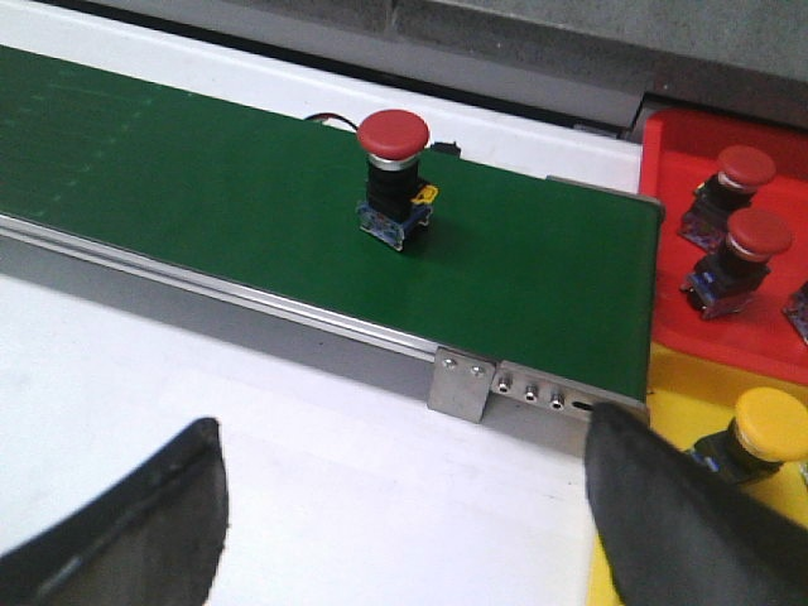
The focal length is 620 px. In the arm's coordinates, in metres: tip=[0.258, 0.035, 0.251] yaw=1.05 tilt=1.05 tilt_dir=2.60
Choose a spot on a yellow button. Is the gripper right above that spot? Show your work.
Yellow button: at (770, 417)
Going straight down, the gripper lands: below the image
Error right in the image ≈ 0.180 m
Error up in the image ≈ 0.096 m
Image right, in the arm's axes = (cos(yaw), sin(yaw)) = (cos(1.05), sin(1.05)) = (0.498, 0.867)
Image up, in the arm's axes = (-sin(yaw), cos(yaw)) = (-0.867, 0.498)
Move = error right × image right + error up × image up = 0.180 × (0.498, 0.867) + 0.096 × (-0.867, 0.498) = (0.006, 0.204) m
Goal = tip + move = (0.258, 0.035) + (0.006, 0.204) = (0.264, 0.239) m
Distance to move = √(0.006² + 0.204²) = 0.204 m
Lined up (within 0.02 m)? 0.204 ≥ 0.02, so no
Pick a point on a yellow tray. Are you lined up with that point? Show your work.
Yellow tray: at (695, 394)
Going straight down, the gripper lands: below the image
Error right in the image ≈ 0.186 m
Error up in the image ≈ 0.150 m
Image right, in the arm's axes = (cos(yaw), sin(yaw)) = (cos(1.05), sin(1.05)) = (0.498, 0.867)
Image up, in the arm's axes = (-sin(yaw), cos(yaw)) = (-0.867, 0.498)
Move = error right × image right + error up × image up = 0.186 × (0.498, 0.867) + 0.150 × (-0.867, 0.498) = (-0.037, 0.236) m
Goal = tip + move = (0.258, 0.035) + (-0.037, 0.236) = (0.221, 0.271) m
Distance to move = √((-0.037)² + 0.236²) = 0.239 m
Lined up (within 0.02 m)? 0.239 ≥ 0.02, so no
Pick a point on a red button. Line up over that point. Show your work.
Red button: at (392, 133)
Going straight down, the gripper lands: below the image
Error right in the image ≈ -0.006 m
Error up in the image ≈ 0.223 m
Image right, in the arm's axes = (cos(yaw), sin(yaw)) = (cos(1.05), sin(1.05)) = (0.498, 0.867)
Image up, in the arm's axes = (-sin(yaw), cos(yaw)) = (-0.867, 0.498)
Move = error right × image right + error up × image up = -0.006 × (0.498, 0.867) + 0.223 × (-0.867, 0.498) = (-0.196, 0.106) m
Goal = tip + move = (0.258, 0.035) + (-0.196, 0.106) = (0.062, 0.141) m
Distance to move = √((-0.196)² + 0.106²) = 0.223 m
Already lined up (within 0.02 m)? 0.223 ≥ 0.02, so no
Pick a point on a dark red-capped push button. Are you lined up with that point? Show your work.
Dark red-capped push button: at (759, 230)
Going straight down, the gripper lands: below the image
Error right in the image ≈ 0.219 m
Error up in the image ≈ 0.221 m
Image right, in the arm's axes = (cos(yaw), sin(yaw)) = (cos(1.05), sin(1.05)) = (0.498, 0.867)
Image up, in the arm's axes = (-sin(yaw), cos(yaw)) = (-0.867, 0.498)
Move = error right × image right + error up × image up = 0.219 × (0.498, 0.867) + 0.221 × (-0.867, 0.498) = (-0.083, 0.300) m
Goal = tip + move = (0.258, 0.035) + (-0.083, 0.300) = (0.175, 0.335) m
Distance to move = √((-0.083)² + 0.300²) = 0.311 m
Lined up (within 0.02 m)? 0.311 ≥ 0.02, so no
